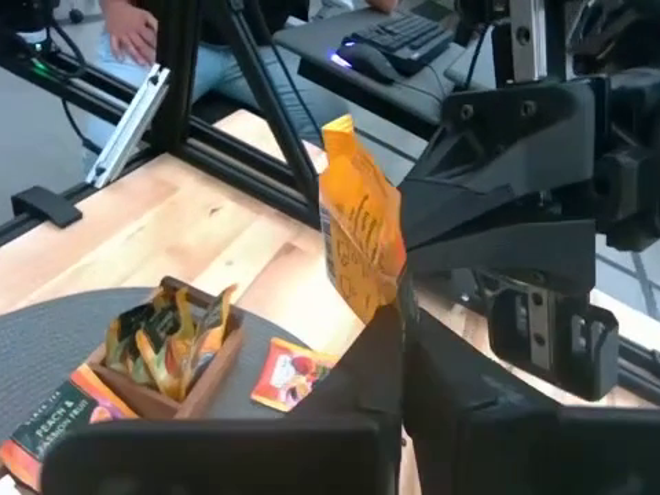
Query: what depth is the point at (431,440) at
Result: 77 mm
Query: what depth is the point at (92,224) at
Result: 457 mm
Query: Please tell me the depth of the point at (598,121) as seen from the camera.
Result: 139 mm
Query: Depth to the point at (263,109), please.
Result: 492 mm
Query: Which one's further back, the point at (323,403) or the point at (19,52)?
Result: The point at (19,52)
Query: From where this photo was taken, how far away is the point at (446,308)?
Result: 523 mm
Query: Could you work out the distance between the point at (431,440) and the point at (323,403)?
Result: 29 mm
